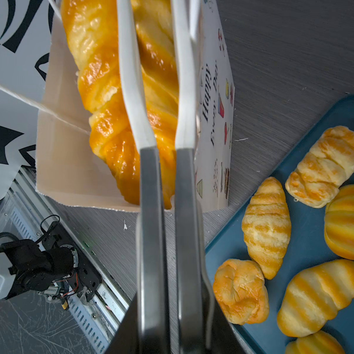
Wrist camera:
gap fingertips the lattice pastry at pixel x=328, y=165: 278 millimeters
